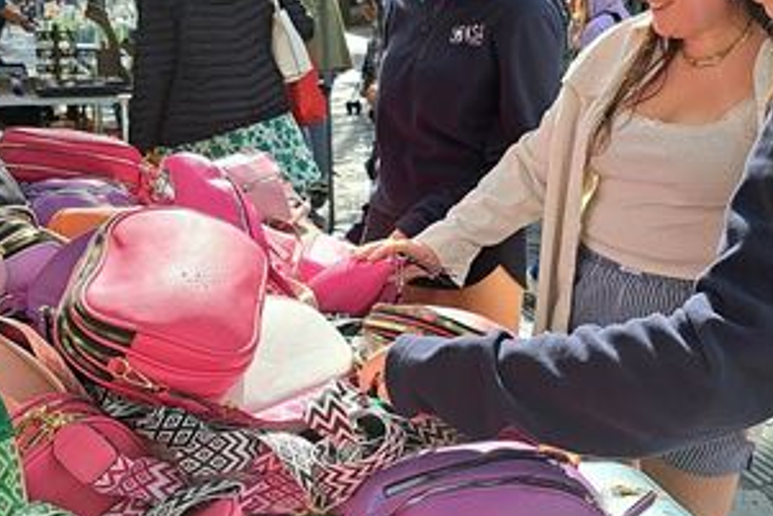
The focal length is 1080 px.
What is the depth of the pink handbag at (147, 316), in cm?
124.1
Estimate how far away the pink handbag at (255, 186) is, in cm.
212.9
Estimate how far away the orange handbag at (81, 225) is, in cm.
184.5
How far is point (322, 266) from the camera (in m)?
1.795
